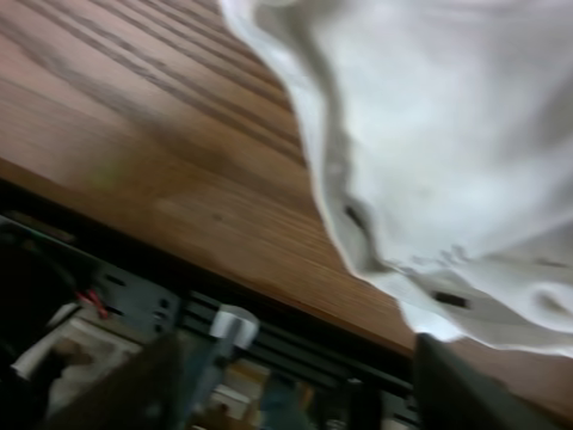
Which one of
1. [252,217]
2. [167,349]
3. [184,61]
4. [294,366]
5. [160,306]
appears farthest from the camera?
[294,366]

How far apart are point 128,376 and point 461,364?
6.3cm

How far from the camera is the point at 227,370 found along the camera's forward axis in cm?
28.7

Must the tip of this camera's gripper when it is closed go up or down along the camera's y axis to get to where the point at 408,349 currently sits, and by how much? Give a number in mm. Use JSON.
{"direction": "down", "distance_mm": 59}

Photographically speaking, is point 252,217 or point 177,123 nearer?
point 177,123

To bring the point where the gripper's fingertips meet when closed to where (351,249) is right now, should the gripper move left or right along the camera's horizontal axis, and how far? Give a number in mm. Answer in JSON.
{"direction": "right", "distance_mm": 18}

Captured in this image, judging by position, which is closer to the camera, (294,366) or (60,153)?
(60,153)

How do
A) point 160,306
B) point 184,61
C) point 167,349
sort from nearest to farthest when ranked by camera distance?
1. point 167,349
2. point 184,61
3. point 160,306

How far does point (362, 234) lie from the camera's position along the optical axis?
0.388ft

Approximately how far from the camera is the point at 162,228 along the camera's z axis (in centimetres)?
25.2

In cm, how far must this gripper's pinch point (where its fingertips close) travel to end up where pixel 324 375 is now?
20.1

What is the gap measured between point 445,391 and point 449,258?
0.156 feet

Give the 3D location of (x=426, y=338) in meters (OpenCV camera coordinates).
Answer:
(0.033, 0.029, 0.088)

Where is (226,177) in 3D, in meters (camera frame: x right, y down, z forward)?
(-0.032, -0.020, 0.210)

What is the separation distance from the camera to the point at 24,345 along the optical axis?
20.9 centimetres

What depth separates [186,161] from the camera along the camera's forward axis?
0.210 m

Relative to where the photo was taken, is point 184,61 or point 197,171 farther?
point 197,171

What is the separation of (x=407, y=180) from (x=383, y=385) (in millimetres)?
212

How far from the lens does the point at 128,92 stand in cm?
19.2

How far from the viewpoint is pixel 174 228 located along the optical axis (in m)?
0.249

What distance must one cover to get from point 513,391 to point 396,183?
0.246 m

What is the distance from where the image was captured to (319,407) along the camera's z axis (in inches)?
11.49

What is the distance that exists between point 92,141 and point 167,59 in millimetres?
76

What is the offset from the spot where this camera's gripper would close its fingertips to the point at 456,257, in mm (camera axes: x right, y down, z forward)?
(48, -21, 17)

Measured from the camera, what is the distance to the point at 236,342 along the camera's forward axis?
0.266 m

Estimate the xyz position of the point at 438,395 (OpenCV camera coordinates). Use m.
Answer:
(0.031, 0.037, 0.078)

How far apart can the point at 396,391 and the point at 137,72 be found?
253 millimetres
